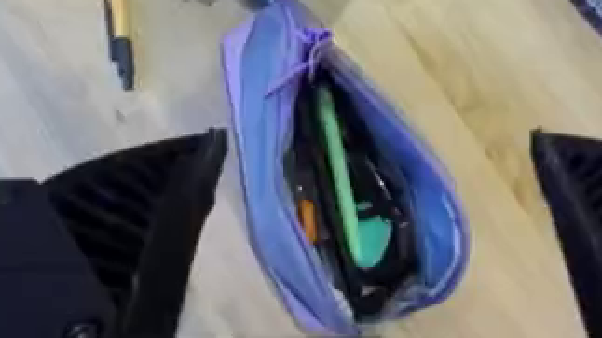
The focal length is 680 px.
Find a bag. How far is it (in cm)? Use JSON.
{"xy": [284, 58], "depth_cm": 39.0}
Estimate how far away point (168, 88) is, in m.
0.454
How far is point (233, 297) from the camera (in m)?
0.428
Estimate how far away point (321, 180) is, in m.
0.433
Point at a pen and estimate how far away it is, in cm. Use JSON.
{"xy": [114, 0], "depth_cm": 45.2}
